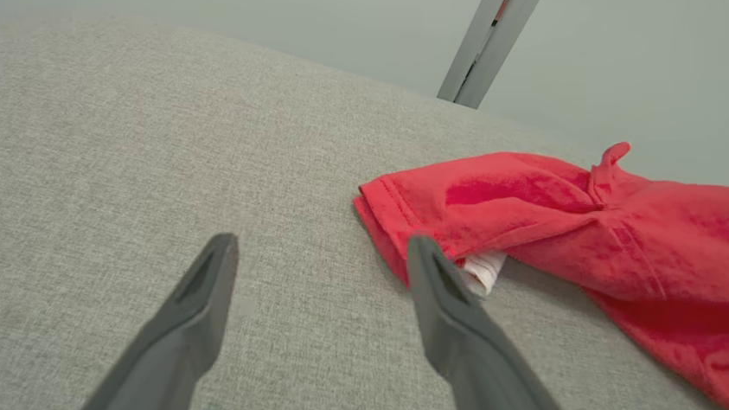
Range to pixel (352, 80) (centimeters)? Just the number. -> 39.3
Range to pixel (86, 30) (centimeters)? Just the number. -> 31.3
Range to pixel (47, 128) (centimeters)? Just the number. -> 20.9
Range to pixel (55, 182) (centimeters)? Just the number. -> 18.3
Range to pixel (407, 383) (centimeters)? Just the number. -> 17.0
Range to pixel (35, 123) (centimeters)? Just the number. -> 21.0
